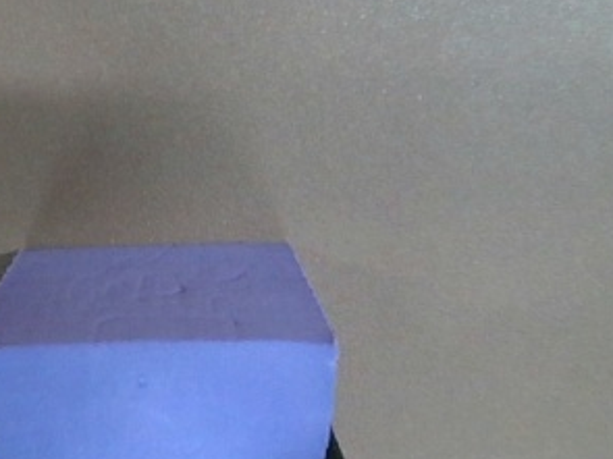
**Question:** Is point (570,1) in excess of 90 mm from the lens? Yes or no?
**Answer:** Yes

**Question:** Depth comparison between point (526,374) and point (171,13): which is farther?
**Answer:** Point (526,374).

**Question:** For this image, determine the depth of point (156,3).
**Answer:** 163 mm, roughly.

**Question:** What distance is point (300,187) from the camera at?
**Answer:** I'd estimate 178 mm.

**Question:** I want to know how far point (549,163) is from point (171,13).
**Answer:** Straight line: 91 mm.

**Question:** Q: distance between point (560,443) and point (300,187)?
**Answer:** approx 91 mm

